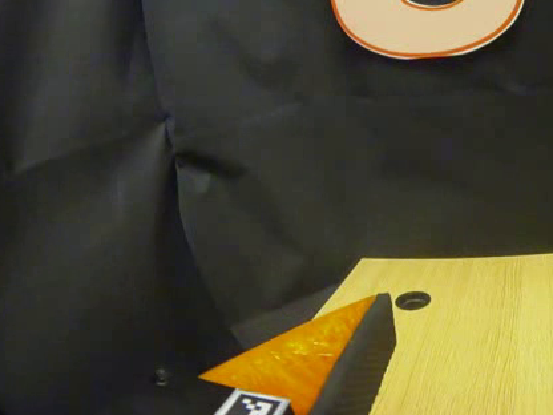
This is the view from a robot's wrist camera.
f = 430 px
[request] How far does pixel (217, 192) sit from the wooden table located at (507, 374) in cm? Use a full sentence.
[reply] From the wooden table located at (507, 374) to pixel (217, 192) it is 51.7 centimetres.
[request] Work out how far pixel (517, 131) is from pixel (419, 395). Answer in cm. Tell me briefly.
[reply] The distance of pixel (517, 131) from pixel (419, 395) is about 41.0 centimetres.
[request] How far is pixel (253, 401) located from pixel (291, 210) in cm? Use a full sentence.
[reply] The vector from pixel (253, 401) to pixel (291, 210) has a length of 64.9 centimetres.
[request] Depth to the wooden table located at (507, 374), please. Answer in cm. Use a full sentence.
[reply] The depth at the wooden table located at (507, 374) is 38.2 centimetres.
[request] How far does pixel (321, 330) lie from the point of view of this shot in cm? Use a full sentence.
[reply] From the viewpoint of this photo, pixel (321, 330) is 13.6 centimetres away.
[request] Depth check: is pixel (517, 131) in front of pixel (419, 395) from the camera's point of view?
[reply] no
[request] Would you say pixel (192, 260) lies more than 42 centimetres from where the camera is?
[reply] yes
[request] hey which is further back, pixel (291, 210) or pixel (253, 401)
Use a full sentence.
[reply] When pixel (291, 210) and pixel (253, 401) are compared by camera distance, the farther is pixel (291, 210).
